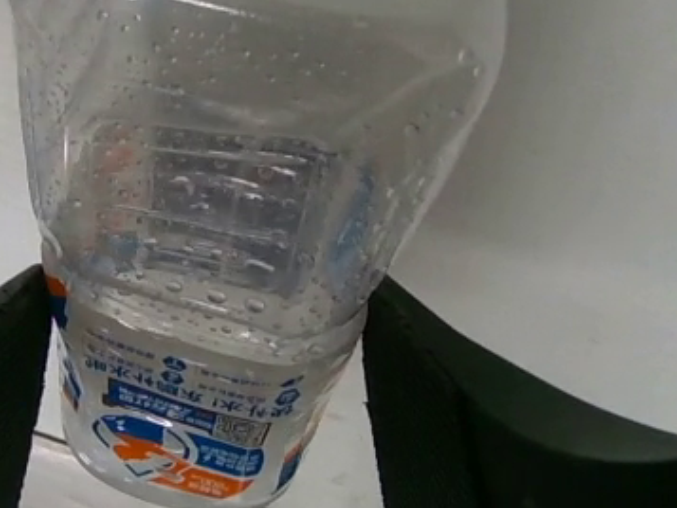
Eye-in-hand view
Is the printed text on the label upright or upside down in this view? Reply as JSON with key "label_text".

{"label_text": "upside down"}

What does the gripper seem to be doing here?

gripping a plastic bottle

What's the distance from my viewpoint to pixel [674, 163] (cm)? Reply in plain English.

Maybe 16.4 cm.

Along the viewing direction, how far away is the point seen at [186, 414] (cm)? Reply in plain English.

It's about 13.8 cm away.

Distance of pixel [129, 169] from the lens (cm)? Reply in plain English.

The depth is 11.6 cm.

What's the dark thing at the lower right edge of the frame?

a black gripper finger

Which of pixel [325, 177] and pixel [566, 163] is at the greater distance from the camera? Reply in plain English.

Pixel [566, 163], it's more distant.

